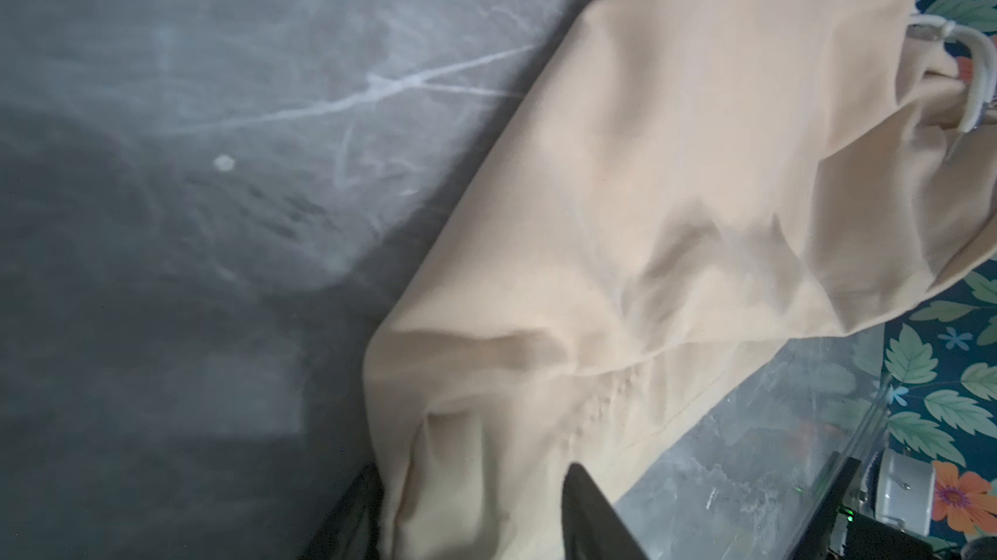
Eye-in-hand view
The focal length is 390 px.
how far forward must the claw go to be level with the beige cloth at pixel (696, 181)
approximately 3.2 in
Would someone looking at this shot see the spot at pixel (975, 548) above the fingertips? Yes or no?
no
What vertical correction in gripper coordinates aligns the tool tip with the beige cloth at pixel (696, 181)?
up by 1.9 in
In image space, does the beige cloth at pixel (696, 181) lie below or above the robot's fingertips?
above
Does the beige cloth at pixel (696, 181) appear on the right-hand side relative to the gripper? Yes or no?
yes
